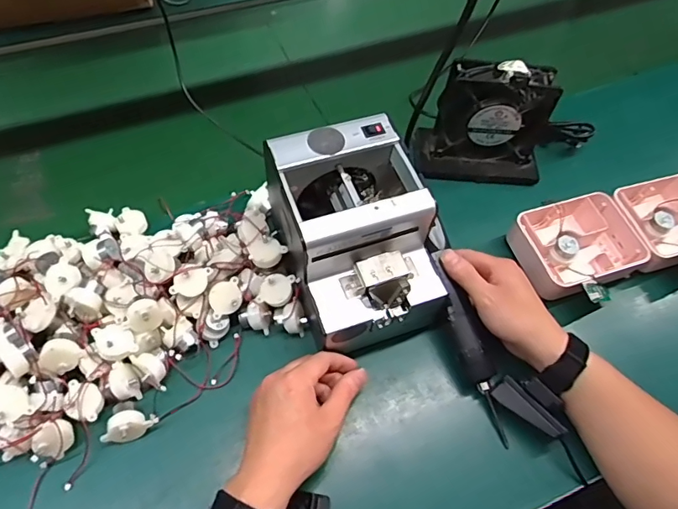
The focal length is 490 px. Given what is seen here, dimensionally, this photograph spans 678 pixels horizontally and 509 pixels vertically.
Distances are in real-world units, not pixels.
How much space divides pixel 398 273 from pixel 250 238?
164 mm

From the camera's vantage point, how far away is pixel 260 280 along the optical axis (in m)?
0.50

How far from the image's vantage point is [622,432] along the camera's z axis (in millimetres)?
428

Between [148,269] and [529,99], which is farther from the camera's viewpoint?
[529,99]

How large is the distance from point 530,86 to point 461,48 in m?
0.33

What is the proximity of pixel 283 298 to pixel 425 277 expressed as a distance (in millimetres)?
144

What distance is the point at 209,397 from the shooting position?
47.5 centimetres

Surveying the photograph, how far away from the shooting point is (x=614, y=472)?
17.10 inches

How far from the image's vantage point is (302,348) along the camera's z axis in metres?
0.51

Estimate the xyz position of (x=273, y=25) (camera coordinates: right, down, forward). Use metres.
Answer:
(-0.108, -0.379, 0.804)

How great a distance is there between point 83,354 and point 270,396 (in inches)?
7.33

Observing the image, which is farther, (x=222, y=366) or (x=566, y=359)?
(x=222, y=366)

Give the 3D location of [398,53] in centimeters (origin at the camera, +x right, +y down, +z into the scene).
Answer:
(8.1, -27.4, 66.3)

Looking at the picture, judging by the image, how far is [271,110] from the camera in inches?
28.05

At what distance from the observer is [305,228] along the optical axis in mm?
407

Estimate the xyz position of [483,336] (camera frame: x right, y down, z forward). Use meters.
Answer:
(0.143, 0.081, 0.481)

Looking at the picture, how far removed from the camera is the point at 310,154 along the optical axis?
449mm

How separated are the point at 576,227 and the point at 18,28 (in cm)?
86.2

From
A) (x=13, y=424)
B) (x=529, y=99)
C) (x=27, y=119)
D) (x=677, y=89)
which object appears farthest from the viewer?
(x=677, y=89)

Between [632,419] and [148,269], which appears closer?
[632,419]

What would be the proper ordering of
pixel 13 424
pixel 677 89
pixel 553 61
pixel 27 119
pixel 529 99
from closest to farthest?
pixel 13 424 → pixel 529 99 → pixel 27 119 → pixel 677 89 → pixel 553 61

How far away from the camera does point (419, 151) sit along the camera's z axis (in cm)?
63.5

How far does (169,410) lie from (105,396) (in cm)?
5.9
